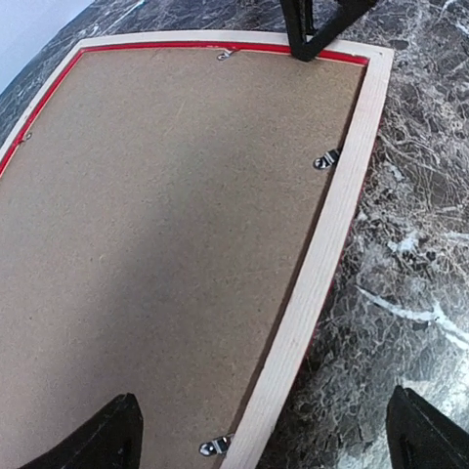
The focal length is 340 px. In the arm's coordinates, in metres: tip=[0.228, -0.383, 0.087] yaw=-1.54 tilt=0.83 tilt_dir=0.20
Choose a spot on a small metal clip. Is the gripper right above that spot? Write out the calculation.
Small metal clip: at (217, 447)
Going straight down, the gripper lands at: (290, 395)
Gap right in the picture ≈ -0.040 m
Gap up in the picture ≈ -0.029 m
Picture right, in the arm's axes = (cos(yaw), sin(yaw)) = (cos(-1.54), sin(-1.54)) = (0.031, -1.000)
Picture up, in the arm's axes = (-sin(yaw), cos(yaw)) = (1.000, 0.031)
Move = gap right × picture right + gap up × picture up = -0.040 × (0.031, -1.000) + (-0.029) × (1.000, 0.031) = (-0.030, 0.039) m
Target = tip + move = (0.228, -0.383) + (-0.030, 0.039) = (0.198, -0.344) m
Distance to move = √((-0.030)² + 0.039²) = 0.049 m
Lined up (within 0.02 m)? 0.049 ≥ 0.02, so no
